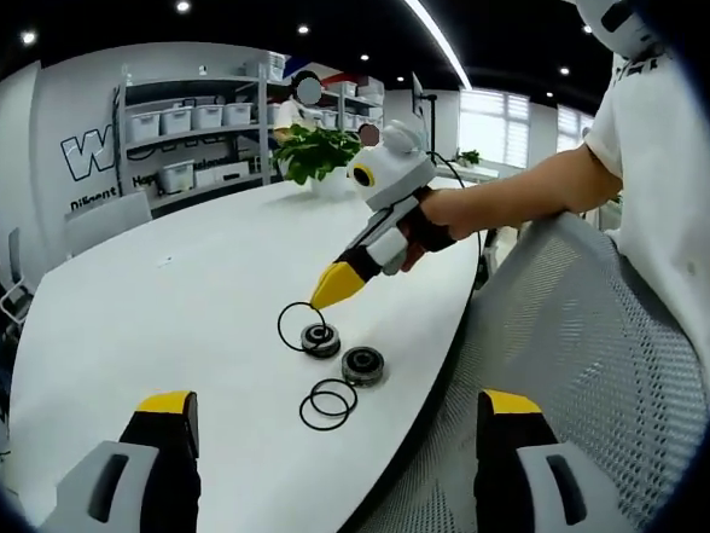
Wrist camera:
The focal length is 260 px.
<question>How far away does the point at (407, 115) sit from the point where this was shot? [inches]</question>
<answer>195.4</answer>
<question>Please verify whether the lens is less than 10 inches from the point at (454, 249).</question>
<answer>No</answer>
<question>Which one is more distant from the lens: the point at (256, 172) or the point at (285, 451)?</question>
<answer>point at (256, 172)</answer>
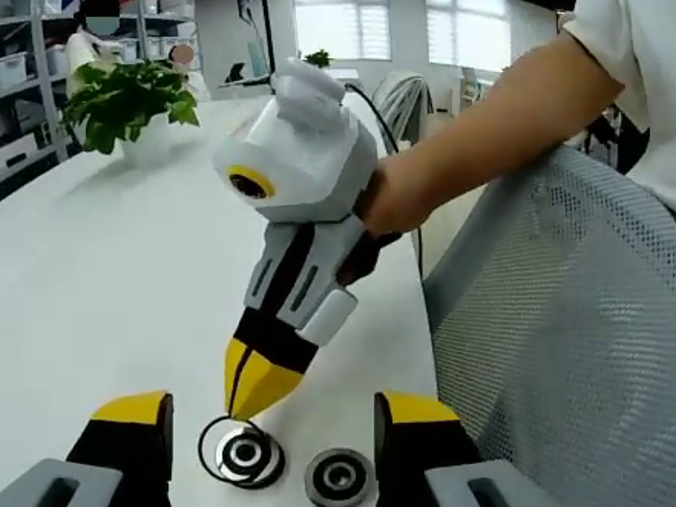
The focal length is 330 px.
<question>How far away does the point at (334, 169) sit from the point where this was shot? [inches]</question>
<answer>6.1</answer>
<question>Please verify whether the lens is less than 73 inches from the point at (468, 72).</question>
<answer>No</answer>
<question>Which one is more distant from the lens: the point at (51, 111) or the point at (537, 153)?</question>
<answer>point at (51, 111)</answer>
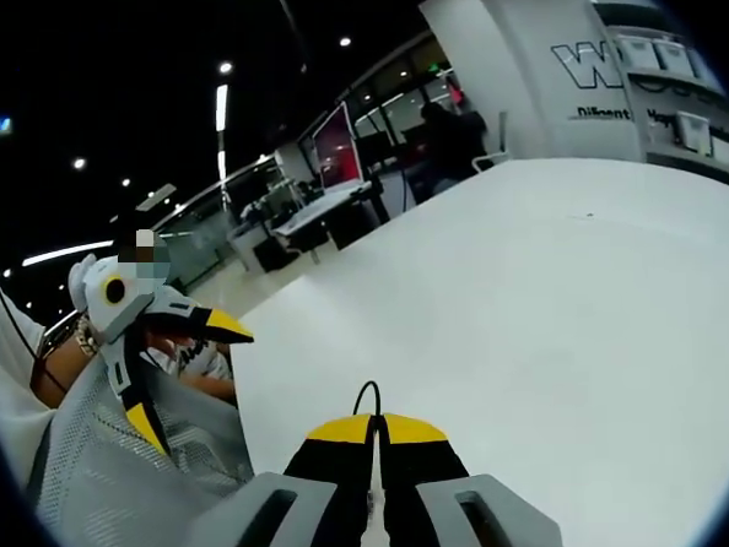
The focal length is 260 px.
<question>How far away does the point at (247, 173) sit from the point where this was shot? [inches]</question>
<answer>157.3</answer>
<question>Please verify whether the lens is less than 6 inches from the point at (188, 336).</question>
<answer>No</answer>
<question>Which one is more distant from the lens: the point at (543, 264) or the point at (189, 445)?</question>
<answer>point at (543, 264)</answer>
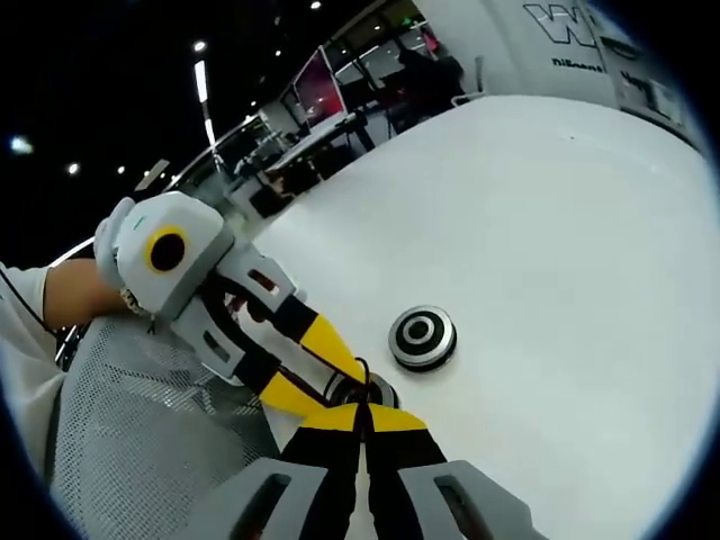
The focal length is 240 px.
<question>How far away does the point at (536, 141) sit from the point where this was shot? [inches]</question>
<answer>9.8</answer>
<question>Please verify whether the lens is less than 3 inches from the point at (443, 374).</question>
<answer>No</answer>
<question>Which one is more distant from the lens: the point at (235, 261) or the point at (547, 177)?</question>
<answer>point at (547, 177)</answer>
